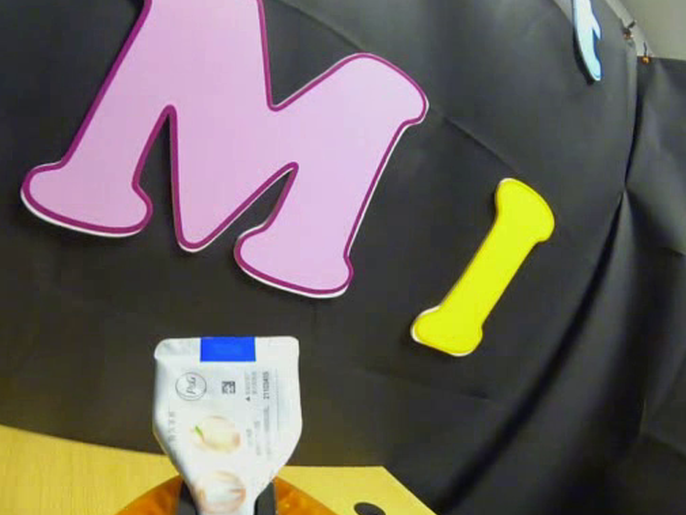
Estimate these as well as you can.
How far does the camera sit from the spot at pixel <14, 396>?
35.5 cm
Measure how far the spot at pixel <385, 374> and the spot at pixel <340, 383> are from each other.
7.2 cm
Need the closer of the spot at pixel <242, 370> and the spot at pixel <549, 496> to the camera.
the spot at pixel <242, 370>
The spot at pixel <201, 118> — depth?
35.3 cm
